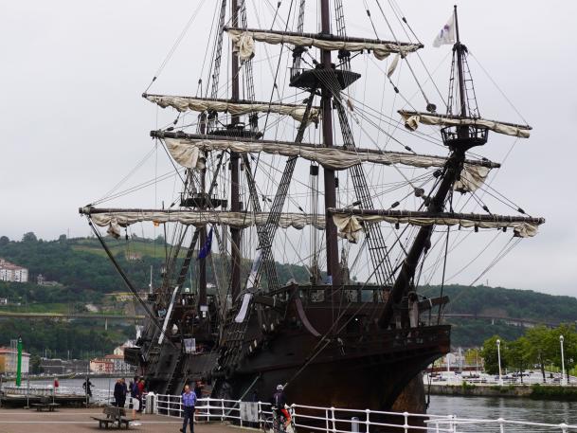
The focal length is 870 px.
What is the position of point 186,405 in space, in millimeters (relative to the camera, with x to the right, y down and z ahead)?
(-2842, 5263, 24087)

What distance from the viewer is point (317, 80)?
37.8m

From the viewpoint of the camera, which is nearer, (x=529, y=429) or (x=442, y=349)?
(x=442, y=349)

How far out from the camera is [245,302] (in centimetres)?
3355

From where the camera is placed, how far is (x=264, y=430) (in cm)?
2552

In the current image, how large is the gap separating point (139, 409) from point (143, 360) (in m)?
16.1

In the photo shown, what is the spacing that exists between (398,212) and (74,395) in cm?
1898

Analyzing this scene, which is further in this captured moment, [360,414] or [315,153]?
[315,153]

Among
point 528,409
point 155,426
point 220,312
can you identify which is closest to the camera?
point 155,426

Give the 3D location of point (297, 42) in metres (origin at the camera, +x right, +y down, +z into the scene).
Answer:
(0.37, -7.59, 37.72)

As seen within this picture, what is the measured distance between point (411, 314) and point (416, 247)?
2.25 m

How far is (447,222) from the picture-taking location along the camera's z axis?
1178 inches

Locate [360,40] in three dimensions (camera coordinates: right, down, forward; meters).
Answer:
(3.22, -7.87, 38.66)

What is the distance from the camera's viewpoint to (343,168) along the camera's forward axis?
3661cm

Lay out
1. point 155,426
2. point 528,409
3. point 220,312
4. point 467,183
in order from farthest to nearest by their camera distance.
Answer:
point 528,409
point 220,312
point 467,183
point 155,426

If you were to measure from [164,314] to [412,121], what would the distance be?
958 inches

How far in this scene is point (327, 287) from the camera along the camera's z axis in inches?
1226

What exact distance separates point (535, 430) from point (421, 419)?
2003 centimetres

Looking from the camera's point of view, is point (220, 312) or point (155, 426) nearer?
point (155, 426)

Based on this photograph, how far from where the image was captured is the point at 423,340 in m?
28.5

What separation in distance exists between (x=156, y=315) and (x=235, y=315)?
15281 millimetres

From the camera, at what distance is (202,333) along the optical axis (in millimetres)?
45539

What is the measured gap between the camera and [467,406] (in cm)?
7288
